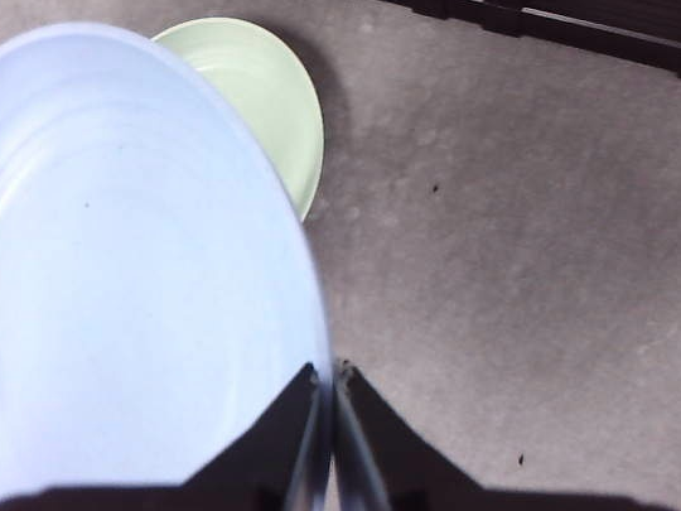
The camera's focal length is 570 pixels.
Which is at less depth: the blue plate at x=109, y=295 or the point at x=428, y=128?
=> the blue plate at x=109, y=295
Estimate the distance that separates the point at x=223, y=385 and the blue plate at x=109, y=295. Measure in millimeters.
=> 51 millimeters
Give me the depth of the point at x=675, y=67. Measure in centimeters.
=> 31.5 centimeters
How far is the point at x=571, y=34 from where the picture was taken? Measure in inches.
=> 13.1 inches
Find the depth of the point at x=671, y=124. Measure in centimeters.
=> 31.7 centimeters
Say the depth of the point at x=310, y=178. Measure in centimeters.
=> 37.5 centimeters
